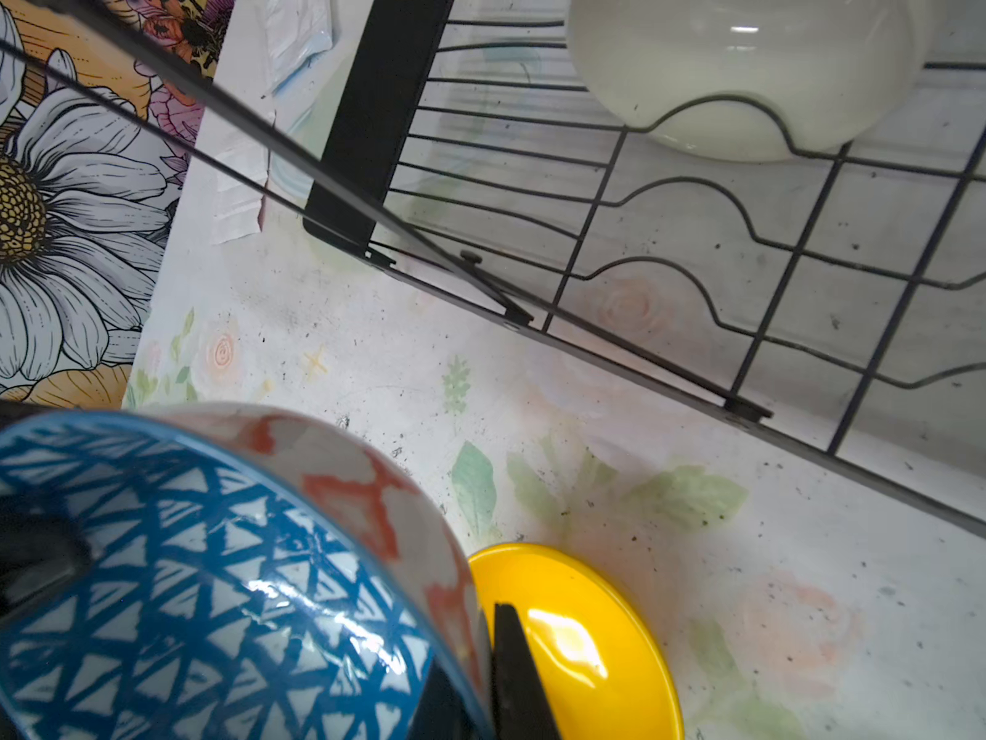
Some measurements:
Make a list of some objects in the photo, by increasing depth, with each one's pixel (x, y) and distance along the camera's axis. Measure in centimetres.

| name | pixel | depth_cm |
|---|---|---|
| white bowl | [831, 70] | 14.8 |
| yellow bowl | [603, 673] | 18.2 |

